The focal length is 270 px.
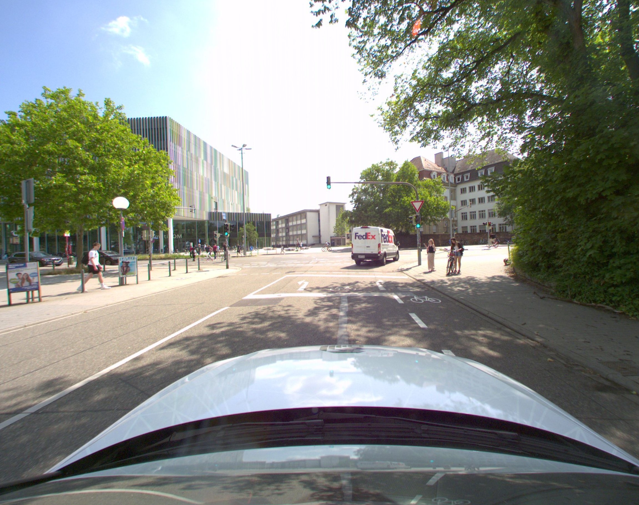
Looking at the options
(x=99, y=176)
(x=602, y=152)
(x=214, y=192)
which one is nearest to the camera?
(x=602, y=152)

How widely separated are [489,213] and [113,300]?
6908cm

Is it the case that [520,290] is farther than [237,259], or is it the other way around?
[237,259]

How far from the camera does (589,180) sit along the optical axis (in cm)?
531

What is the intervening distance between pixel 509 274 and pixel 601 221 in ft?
17.8

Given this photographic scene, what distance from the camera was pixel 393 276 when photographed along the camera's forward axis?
12.1 meters

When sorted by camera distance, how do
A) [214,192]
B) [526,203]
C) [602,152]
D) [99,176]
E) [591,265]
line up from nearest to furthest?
[602,152], [591,265], [526,203], [99,176], [214,192]

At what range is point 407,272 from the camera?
13.3 metres

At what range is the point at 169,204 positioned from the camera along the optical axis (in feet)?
61.5

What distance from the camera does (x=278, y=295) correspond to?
8.18m

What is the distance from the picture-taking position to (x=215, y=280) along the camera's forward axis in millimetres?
13859

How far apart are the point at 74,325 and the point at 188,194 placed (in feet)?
208

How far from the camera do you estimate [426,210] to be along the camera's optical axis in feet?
141

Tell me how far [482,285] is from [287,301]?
20.0ft

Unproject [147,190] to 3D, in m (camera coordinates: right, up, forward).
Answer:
(-11.15, 4.01, 18.28)

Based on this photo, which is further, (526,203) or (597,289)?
(526,203)

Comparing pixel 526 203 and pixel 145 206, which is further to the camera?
pixel 145 206

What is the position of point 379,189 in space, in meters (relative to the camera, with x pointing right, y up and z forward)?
(10.99, 11.24, 47.77)

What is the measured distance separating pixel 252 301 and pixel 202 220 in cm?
6799

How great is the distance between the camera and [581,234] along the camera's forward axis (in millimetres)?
5448

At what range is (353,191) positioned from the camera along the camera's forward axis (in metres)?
51.8

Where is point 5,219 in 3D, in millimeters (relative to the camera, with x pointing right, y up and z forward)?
(-19872, 2116, 18544)

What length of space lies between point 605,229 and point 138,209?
22.6m
